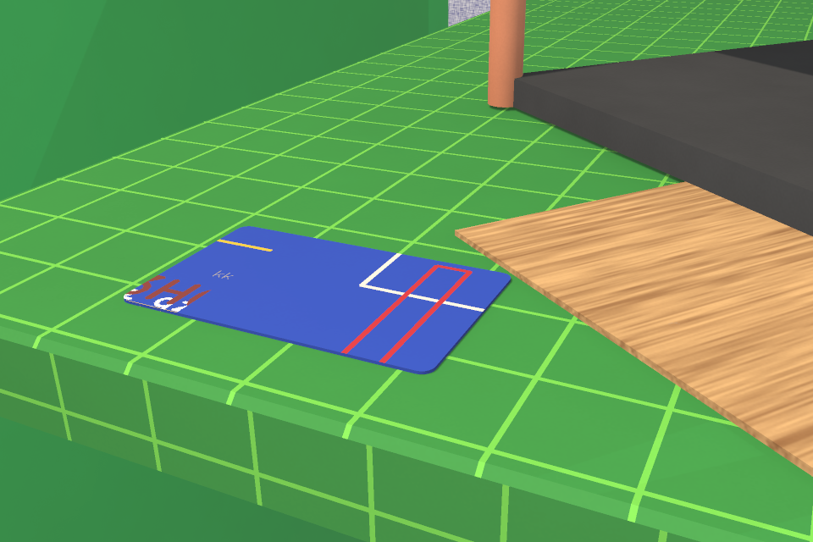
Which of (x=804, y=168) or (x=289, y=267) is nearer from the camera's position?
(x=289, y=267)

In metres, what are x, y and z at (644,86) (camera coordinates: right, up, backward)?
(0.100, 0.077, -0.360)

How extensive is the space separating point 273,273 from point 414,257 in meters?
0.039

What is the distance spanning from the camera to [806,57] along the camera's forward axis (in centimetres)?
41.1

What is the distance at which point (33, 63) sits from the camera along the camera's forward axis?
441mm

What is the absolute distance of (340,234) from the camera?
255 millimetres

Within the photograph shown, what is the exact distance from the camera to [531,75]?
0.381 meters

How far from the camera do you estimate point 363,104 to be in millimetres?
396

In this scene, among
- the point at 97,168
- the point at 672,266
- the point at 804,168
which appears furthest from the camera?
the point at 97,168

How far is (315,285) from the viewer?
8.73 inches

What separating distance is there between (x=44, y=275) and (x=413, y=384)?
0.114m

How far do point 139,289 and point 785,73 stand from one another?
0.980ft

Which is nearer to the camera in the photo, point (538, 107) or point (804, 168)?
point (804, 168)

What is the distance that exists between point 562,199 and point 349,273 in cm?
8.7

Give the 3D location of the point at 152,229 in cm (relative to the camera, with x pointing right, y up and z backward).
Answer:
(-7.7, 1.2, -26.0)

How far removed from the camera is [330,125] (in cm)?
36.4

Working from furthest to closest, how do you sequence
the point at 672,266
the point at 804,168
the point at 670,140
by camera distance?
1. the point at 670,140
2. the point at 804,168
3. the point at 672,266

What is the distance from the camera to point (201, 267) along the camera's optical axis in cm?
23.3

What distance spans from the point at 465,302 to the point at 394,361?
32mm

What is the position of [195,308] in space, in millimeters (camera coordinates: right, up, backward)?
(-52, -9, -211)

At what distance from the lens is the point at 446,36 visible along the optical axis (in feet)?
1.817

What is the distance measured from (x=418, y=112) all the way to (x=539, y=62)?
0.412 feet
